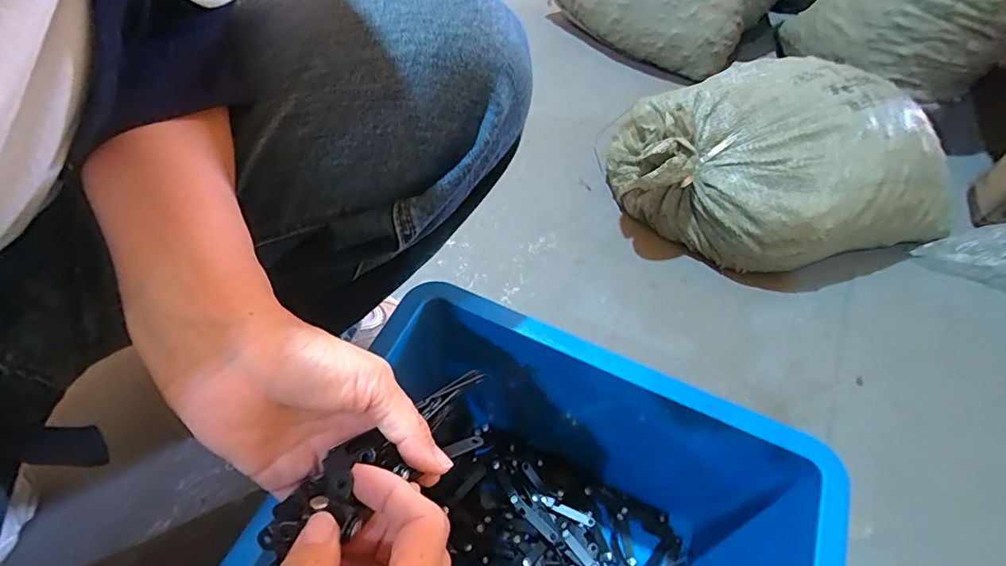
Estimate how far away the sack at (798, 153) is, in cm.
67.0
